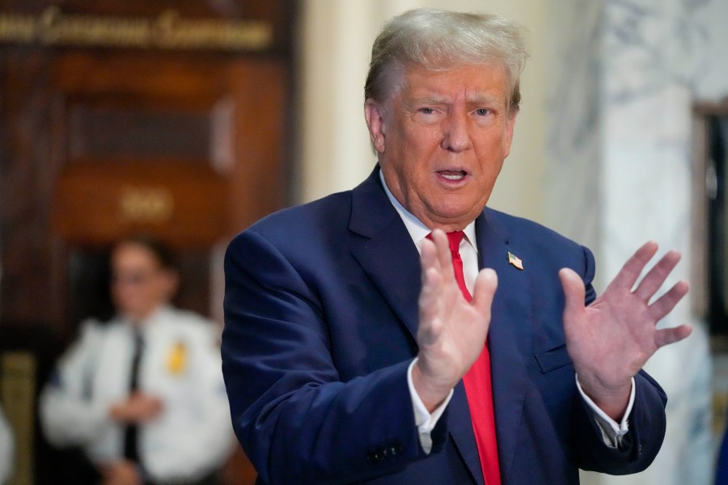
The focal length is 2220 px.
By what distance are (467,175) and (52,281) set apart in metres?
6.37

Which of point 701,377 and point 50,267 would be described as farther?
point 50,267

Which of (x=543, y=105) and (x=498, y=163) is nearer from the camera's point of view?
(x=498, y=163)

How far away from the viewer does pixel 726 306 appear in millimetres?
7043

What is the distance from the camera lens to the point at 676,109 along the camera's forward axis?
22.4 feet

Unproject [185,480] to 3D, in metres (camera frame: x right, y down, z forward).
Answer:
(-0.73, 0.97, 9.04)

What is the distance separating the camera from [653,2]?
681 cm

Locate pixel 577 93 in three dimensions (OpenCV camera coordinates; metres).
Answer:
(0.69, -0.48, 7.20)

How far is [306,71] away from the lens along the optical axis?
9734mm

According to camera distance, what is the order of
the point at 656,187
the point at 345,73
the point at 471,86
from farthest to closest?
the point at 345,73 → the point at 656,187 → the point at 471,86

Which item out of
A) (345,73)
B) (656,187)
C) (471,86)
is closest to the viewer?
(471,86)

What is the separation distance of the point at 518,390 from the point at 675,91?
3269 millimetres

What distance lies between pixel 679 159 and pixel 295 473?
3.77 metres

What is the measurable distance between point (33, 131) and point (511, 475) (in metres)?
6.62

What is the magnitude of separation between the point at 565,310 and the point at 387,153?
570 millimetres

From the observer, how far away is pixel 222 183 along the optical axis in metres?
10.2

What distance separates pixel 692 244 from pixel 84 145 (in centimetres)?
395

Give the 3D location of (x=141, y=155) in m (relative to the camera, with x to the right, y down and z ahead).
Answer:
(-1.02, -0.40, 10.18)

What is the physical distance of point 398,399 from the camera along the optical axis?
126 inches

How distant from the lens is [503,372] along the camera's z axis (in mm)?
3715

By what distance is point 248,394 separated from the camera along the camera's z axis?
355 centimetres

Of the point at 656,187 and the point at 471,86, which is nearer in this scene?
the point at 471,86

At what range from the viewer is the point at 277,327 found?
11.6 ft
